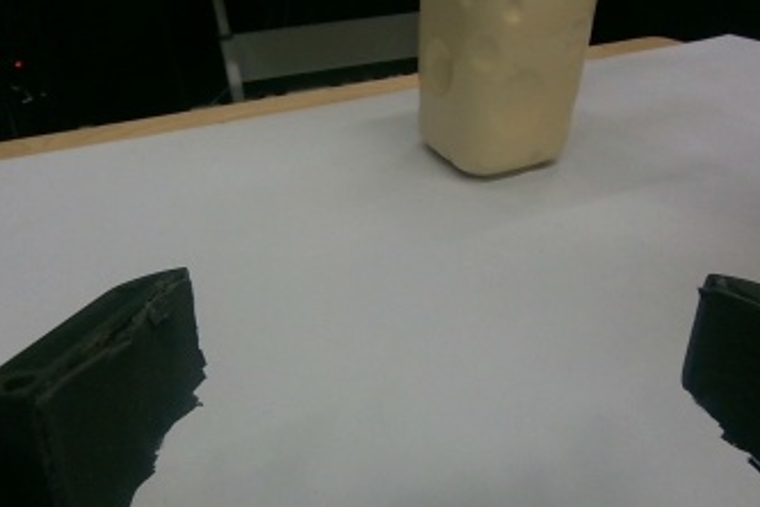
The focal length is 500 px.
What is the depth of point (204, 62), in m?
1.53
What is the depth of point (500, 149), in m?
0.30
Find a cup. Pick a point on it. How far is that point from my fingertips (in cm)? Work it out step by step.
Where the fingertips would meet: at (437, 305), depth ≈ 11.4 cm
Cup: at (503, 76), depth ≈ 27.4 cm
Forward = object depth − fingertip depth = 27.4 − 11.4 = 16.0 cm
Right of the fingertips ≈ 5.0 cm
Down from the fingertips ≈ -11.6 cm
Total distance = √(forward² + right² + down²) = √(16.0² + 5.0² + (-11.6)²) = 20.4 cm
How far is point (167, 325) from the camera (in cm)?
7.8
